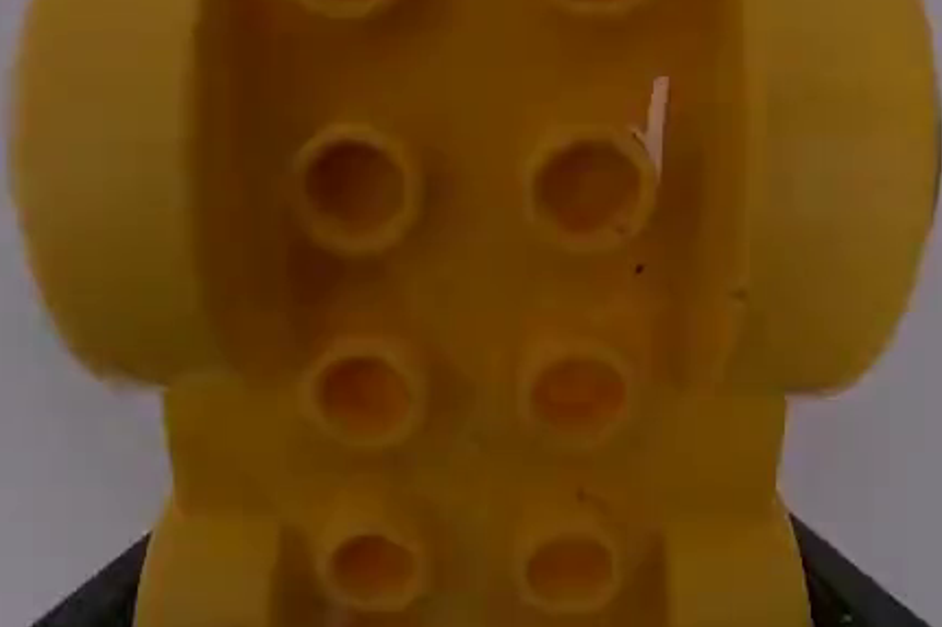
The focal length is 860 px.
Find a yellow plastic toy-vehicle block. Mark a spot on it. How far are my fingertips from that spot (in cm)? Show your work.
Where the fingertips would meet: pixel (475, 560), depth ≈ 9.5 cm
Yellow plastic toy-vehicle block: pixel (464, 134), depth ≈ 6.2 cm
Forward = object depth − fingertip depth = 6.2 − 9.5 = -3.3 cm
Right of the fingertips ≈ -0.1 cm
Down from the fingertips ≈ -4.3 cm
Straight-line distance = √(forward² + right² + down²) = √((-3.3)² + (-0.1)² + (-4.3)²) = 5.4 cm
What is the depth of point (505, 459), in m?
0.070
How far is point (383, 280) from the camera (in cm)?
6.6
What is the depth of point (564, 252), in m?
0.064
